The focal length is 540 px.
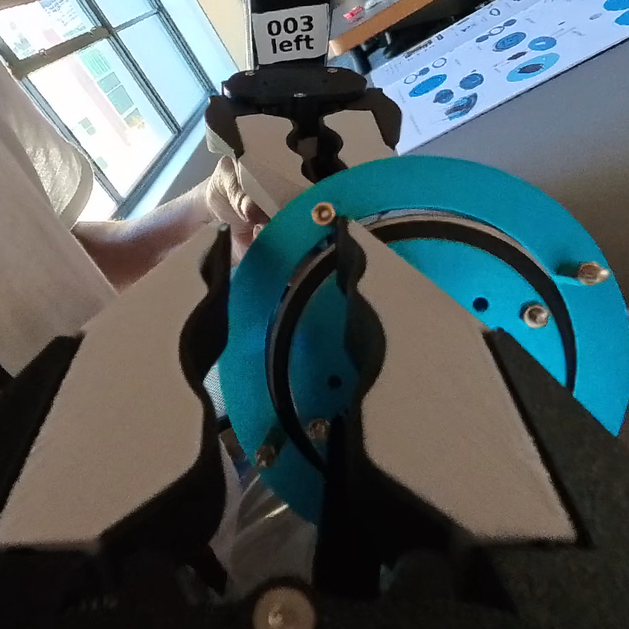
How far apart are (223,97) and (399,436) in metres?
0.23

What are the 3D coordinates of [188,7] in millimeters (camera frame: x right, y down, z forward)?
(-1099, -2658, 4391)

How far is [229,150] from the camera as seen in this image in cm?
21.7

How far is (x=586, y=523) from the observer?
68 mm

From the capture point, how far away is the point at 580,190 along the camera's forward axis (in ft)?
0.94

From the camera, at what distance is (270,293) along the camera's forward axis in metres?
0.15

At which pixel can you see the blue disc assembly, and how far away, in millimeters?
[516, 295], 145 millimeters

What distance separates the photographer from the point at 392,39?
1347mm

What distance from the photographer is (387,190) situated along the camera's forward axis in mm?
145

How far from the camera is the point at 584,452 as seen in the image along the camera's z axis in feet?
0.25

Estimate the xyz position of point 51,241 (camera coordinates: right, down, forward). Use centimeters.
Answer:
(-14.9, -4.2, 29.2)

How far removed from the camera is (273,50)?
10.88 inches

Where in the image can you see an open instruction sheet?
(585, 26)
